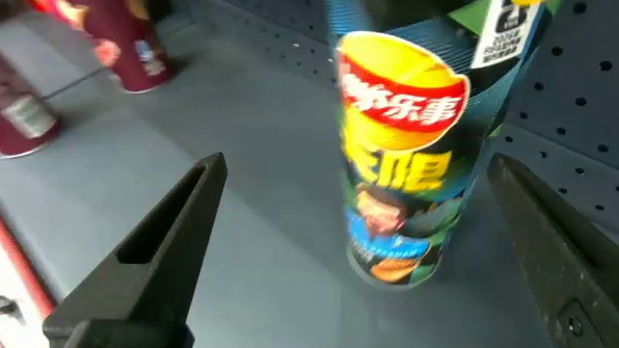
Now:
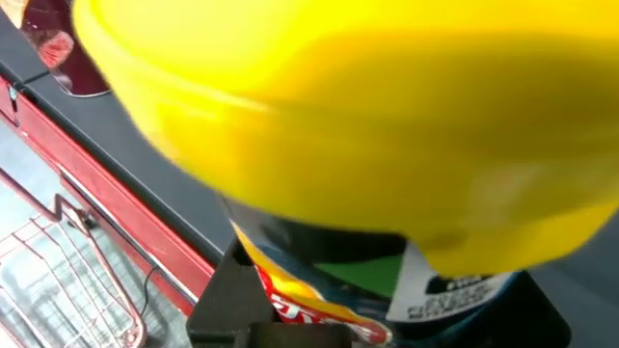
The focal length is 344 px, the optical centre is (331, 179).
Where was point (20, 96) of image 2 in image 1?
out of view
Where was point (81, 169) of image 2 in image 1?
out of view
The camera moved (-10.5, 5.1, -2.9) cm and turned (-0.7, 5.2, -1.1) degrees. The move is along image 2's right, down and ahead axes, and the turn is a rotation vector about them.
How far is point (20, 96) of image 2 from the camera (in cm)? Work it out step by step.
Same point in image 1: out of view, so can't triangulate
Depth by eye ≈ 33.1 cm
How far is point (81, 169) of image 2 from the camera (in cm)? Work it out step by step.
Same point in image 1: out of view, so can't triangulate
Depth by eye ≈ 29.8 cm
